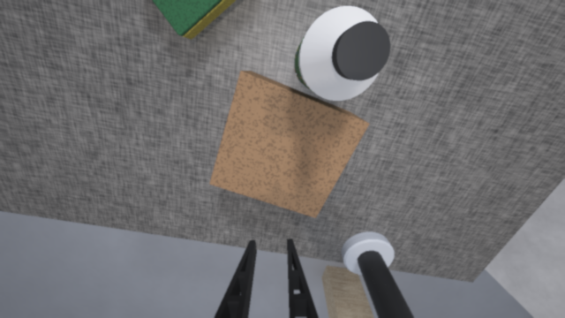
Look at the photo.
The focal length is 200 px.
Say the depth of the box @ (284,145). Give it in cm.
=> About 22.0 centimetres.
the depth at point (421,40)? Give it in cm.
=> About 23.9 centimetres.
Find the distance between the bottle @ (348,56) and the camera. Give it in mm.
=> About 114 millimetres.
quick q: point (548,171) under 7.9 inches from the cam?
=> No.
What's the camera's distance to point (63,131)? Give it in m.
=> About 0.286 metres.
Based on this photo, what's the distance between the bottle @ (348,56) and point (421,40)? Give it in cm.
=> About 19.8 centimetres.
